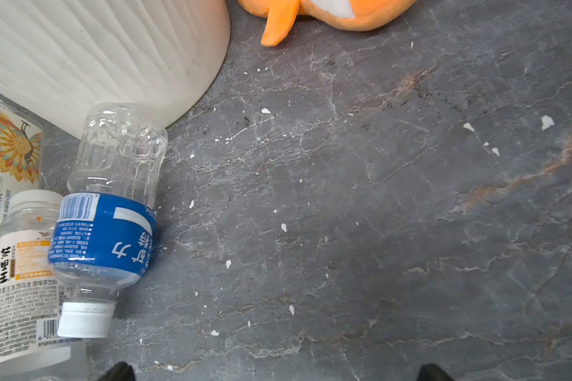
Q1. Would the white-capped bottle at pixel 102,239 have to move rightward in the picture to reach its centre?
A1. Yes

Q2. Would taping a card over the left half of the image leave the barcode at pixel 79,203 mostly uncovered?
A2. No

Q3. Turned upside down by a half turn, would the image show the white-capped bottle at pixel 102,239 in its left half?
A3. No

